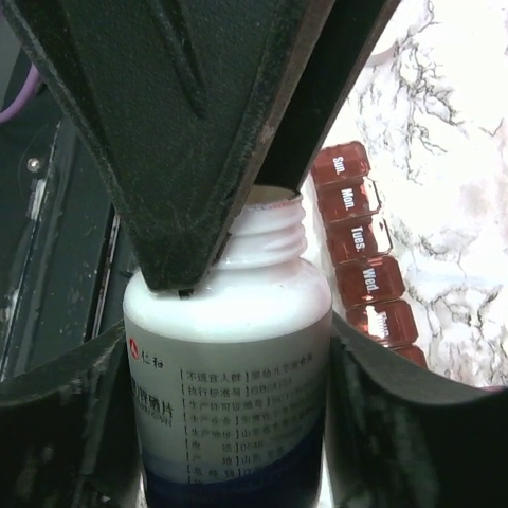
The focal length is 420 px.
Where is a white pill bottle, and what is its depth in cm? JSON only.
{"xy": [229, 360], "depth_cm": 8.2}
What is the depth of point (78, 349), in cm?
10.0
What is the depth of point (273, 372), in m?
0.09
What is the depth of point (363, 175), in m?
0.28
